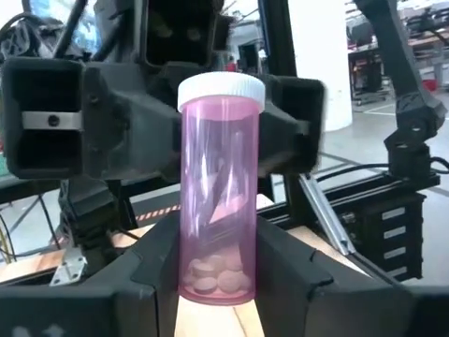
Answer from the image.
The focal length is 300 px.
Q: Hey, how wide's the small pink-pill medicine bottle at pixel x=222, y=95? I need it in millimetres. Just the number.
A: 22
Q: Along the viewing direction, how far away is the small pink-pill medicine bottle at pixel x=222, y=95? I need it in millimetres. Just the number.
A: 86
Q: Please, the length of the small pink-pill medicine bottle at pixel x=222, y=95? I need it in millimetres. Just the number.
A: 65
